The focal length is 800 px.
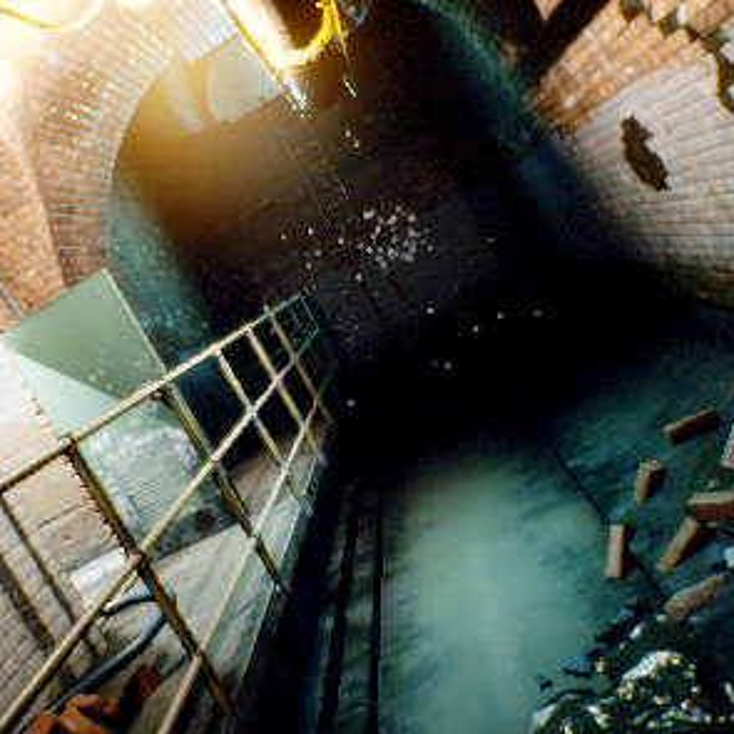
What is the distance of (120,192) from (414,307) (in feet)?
15.6

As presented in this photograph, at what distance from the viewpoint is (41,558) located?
446 cm

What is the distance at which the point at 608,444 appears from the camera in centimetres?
612

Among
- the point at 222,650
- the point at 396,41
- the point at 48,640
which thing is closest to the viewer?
the point at 222,650

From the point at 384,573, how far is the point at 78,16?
4789 mm

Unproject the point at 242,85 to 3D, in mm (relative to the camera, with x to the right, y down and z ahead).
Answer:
(-4188, -9228, 26003)

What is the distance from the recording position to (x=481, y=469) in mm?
7532

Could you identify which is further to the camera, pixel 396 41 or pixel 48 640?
pixel 396 41

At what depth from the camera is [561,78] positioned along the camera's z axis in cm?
645

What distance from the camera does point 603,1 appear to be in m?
4.83

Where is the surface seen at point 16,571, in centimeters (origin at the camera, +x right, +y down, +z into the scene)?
(-197, 114, 427)

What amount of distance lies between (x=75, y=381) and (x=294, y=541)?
221cm

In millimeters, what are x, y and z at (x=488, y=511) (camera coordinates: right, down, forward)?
(944, 1156, 6467)

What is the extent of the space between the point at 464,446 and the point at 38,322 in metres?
4.55

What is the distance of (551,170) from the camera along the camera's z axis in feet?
28.4

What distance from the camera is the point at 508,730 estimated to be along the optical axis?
12.5ft

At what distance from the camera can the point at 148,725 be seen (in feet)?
10.8

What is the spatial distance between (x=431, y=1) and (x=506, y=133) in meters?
2.75

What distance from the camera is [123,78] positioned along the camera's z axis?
7031 millimetres

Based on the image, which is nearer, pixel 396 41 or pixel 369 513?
pixel 369 513

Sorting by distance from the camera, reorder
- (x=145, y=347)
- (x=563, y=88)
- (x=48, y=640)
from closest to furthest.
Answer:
(x=48, y=640) < (x=145, y=347) < (x=563, y=88)

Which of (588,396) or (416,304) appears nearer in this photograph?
(588,396)

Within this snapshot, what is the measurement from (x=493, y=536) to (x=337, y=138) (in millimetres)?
7918
